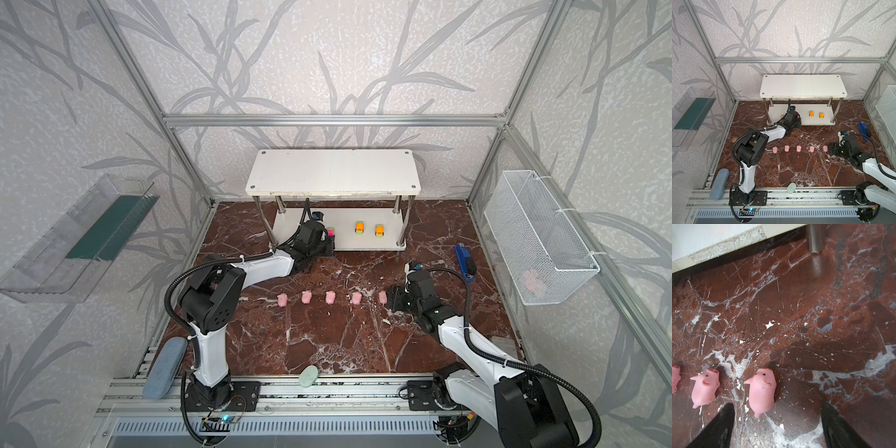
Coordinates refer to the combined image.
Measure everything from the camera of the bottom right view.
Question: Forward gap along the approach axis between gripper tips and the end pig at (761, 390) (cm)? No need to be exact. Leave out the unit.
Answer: 4

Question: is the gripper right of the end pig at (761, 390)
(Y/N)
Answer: Y.

